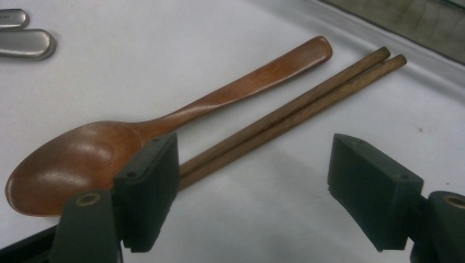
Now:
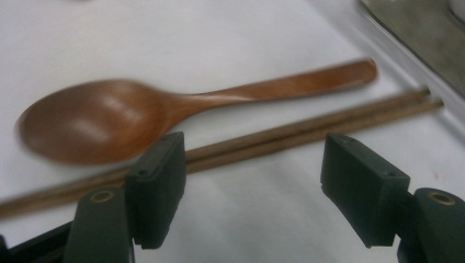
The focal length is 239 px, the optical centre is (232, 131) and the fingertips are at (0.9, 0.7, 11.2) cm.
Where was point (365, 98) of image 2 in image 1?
[327, 74]
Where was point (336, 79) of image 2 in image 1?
[292, 65]
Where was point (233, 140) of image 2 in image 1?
[210, 149]
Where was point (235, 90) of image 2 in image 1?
[197, 103]
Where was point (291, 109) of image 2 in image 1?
[257, 105]
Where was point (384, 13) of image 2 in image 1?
out of view
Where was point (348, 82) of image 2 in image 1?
[305, 65]
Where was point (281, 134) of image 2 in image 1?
[253, 131]
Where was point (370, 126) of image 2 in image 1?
[338, 100]
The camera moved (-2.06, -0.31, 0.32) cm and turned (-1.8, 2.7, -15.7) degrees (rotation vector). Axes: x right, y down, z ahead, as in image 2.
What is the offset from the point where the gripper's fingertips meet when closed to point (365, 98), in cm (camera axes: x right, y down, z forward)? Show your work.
Match in image 1: (327, 74)
Lens distortion: small
With the camera's turn undone = (327, 74) rotated by (1.8, -2.7, 15.7) degrees = (327, 93)
Disparity in x = 327 − 365 = -38 px
Pixels from centre = 327 − 232 = 95 px
Depth = (focal length × move right − pixels from centre × move ahead) / disparity = (239 × (-2.06) − 95 × 0.32) / (-38) = (-492.34 − 30.4) / (-38) = -522.74 / (-38) = 13.8 cm
Right of the camera = (x − centre x) × depth / focal length = (365 − 232) × 13.8 / 239 = 7.7 cm
Down from the camera = (y − centre y) × depth / focal length = (98 − 131) × 13.8 / 239 = -1.9 cm
From the fingertips = (right, down, depth) − fingertips = (7.7, -1.9, 13.8) − (0.9, 0.7, 11.2) = (6.8, -2.6, 2.6) cm
Between the fingers? no
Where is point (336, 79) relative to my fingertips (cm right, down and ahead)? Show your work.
Match in image 1: (292, 65)
Lens distortion: small
With the camera's turn undone = (292, 65) rotated by (1.8, -2.7, 15.7) degrees = (297, 75)
Disparity in x = 297 − 336 = -39 px
Pixels from centre = 297 − 232 = 65 px
Depth = (focal length × move right − pixels from centre × move ahead) / disparity = (239 × (-2.06) − 65 × 0.32) / (-39) = (-492.34 − 20.8) / (-39) = -513.14 / (-39) = 13.2 cm
Right of the camera = (x − centre x) × depth / focal length = (336 − 232) × 13.2 / 239 = 5.7 cm
Down from the camera = (y − centre y) × depth / focal length = (79 − 131) × 13.2 / 239 = -2.9 cm
From the fingertips = (right, down, depth) − fingertips = (5.7, -2.9, 13.2) − (0.9, 0.7, 11.2) = (4.8, -3.6, 2.0) cm
Between the fingers? no
